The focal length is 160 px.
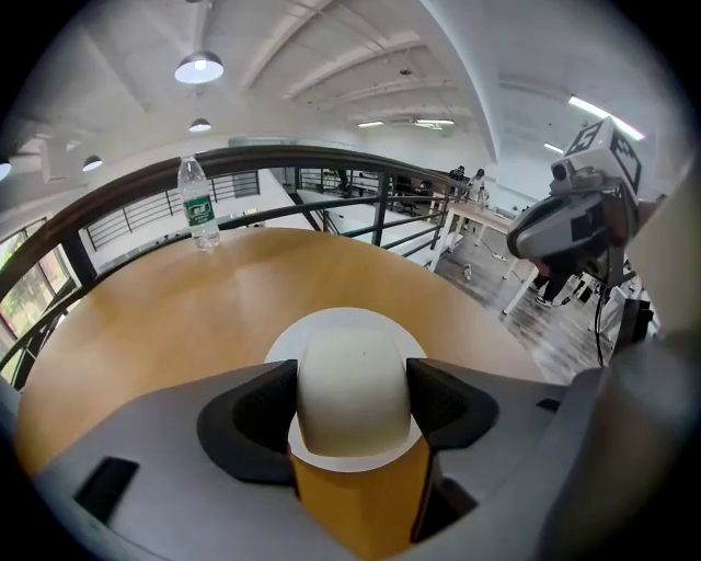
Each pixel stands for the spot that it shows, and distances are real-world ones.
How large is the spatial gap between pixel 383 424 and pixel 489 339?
7.99 inches

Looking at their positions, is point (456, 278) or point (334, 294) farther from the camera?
point (456, 278)

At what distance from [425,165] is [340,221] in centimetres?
350.9

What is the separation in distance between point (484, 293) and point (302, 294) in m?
2.02

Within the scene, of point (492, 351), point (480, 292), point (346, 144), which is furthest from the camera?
point (346, 144)

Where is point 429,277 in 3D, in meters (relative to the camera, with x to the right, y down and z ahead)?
(0.143, -0.002, 0.281)

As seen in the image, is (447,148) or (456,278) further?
(447,148)

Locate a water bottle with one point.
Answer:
[198,203]

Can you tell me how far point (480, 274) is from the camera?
1.81m

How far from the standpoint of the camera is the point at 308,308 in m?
0.20

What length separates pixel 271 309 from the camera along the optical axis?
0.628 ft

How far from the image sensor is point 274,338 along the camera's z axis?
0.16m

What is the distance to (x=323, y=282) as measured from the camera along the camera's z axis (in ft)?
0.80

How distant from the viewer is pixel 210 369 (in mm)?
119

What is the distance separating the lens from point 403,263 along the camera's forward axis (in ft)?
1.02

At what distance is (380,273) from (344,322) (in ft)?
0.43

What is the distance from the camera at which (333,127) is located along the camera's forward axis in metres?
4.64

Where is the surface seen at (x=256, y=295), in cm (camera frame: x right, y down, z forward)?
(-12.8, 2.2, 20.8)
